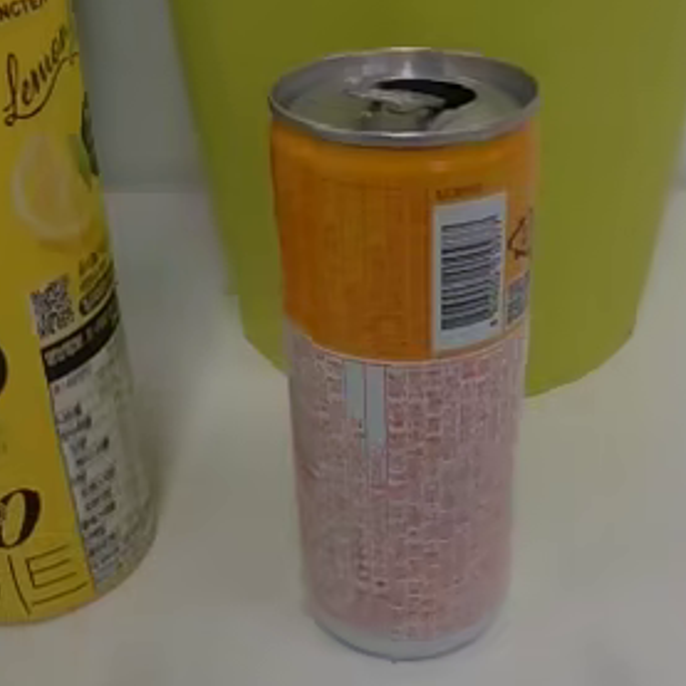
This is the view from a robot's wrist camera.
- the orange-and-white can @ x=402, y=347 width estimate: 5 cm
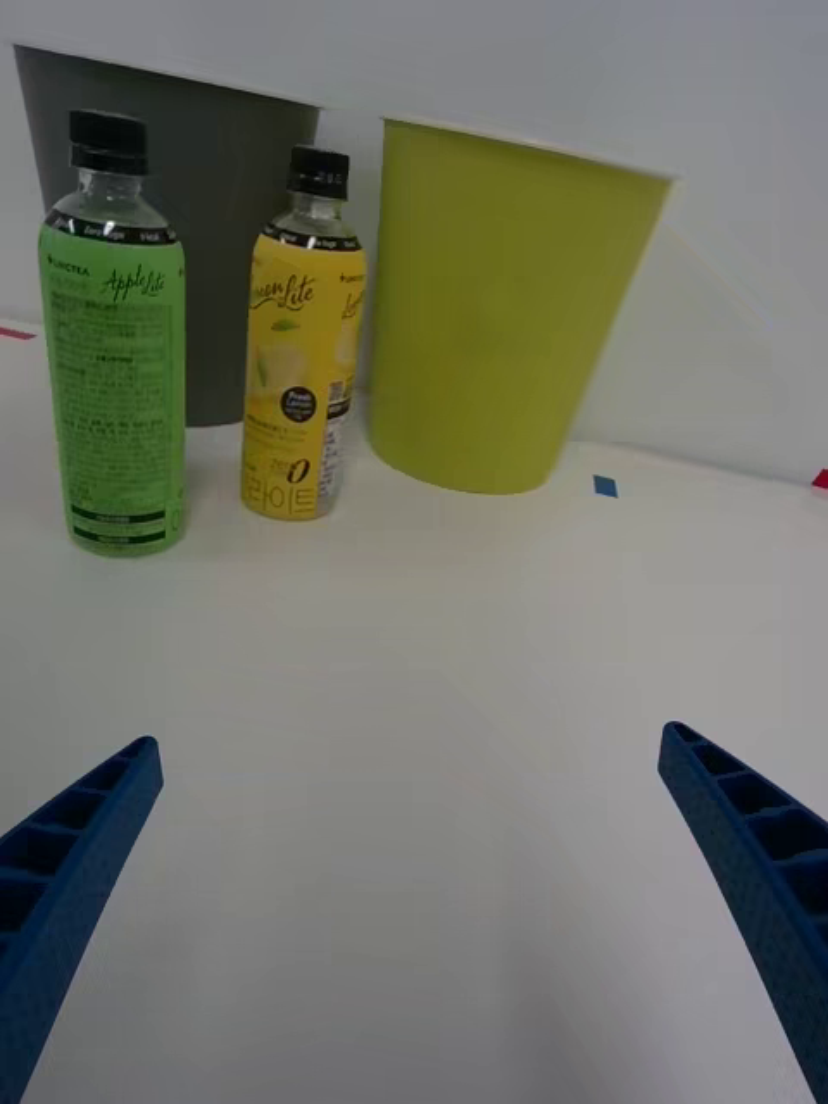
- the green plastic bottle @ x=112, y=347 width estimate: 6 cm
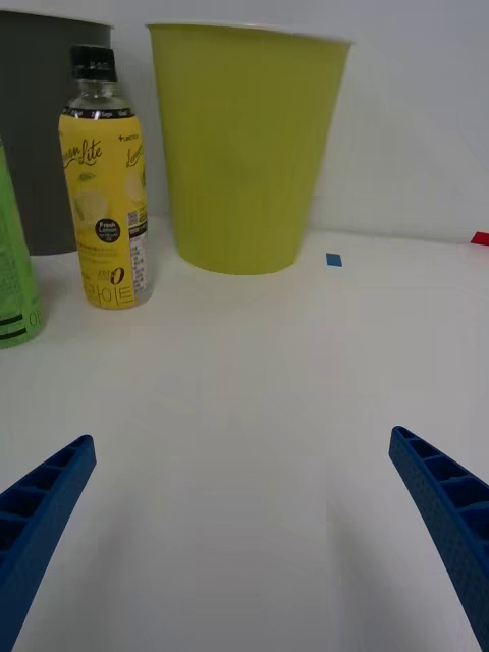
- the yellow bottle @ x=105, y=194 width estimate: 6 cm
